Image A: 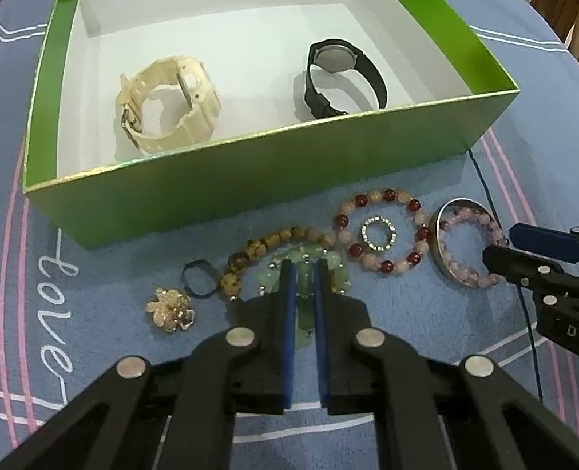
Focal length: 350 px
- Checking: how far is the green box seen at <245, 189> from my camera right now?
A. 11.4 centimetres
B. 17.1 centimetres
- B. 17.1 centimetres
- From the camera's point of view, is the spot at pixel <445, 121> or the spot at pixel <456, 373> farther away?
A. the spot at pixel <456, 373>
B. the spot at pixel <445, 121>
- B. the spot at pixel <445, 121>
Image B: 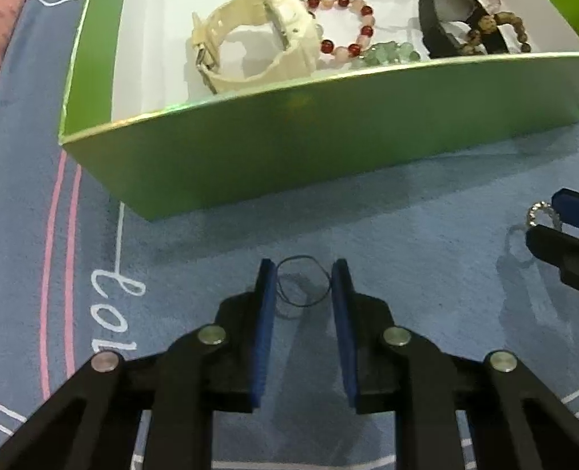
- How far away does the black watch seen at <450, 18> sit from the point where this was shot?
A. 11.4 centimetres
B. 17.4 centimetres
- B. 17.4 centimetres
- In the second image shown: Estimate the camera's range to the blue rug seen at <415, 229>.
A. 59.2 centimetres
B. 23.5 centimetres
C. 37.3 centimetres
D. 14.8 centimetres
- D. 14.8 centimetres
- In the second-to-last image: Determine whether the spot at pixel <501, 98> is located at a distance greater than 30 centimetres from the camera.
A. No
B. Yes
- A. No
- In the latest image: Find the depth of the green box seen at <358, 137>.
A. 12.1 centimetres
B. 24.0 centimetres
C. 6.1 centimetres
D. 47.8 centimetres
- A. 12.1 centimetres
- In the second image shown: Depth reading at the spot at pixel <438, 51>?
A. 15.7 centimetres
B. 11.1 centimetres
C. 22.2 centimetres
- A. 15.7 centimetres
